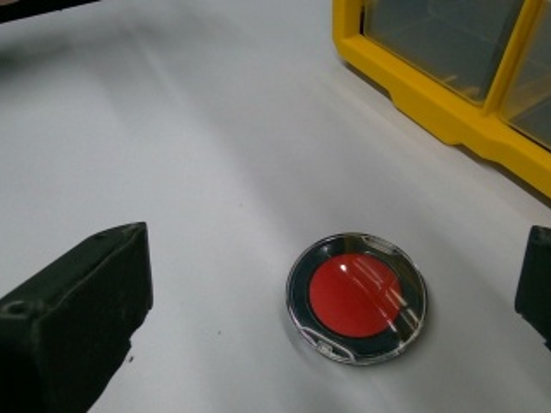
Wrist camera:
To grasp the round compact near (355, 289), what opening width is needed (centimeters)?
Maybe 6.0 centimeters.

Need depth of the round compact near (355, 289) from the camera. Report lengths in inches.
I'd say 6.6 inches.

